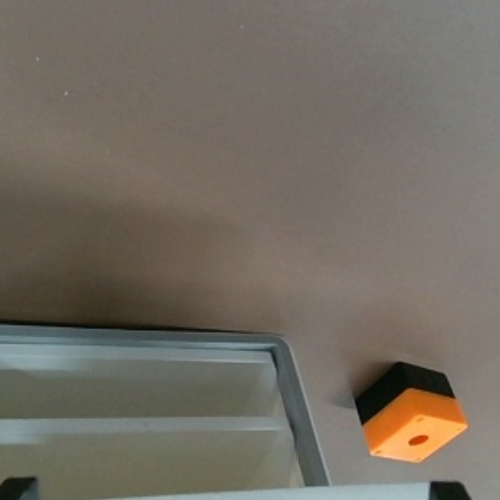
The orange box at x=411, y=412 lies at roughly 63.1 centimeters from the camera.
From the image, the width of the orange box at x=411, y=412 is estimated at 9.8 centimeters.
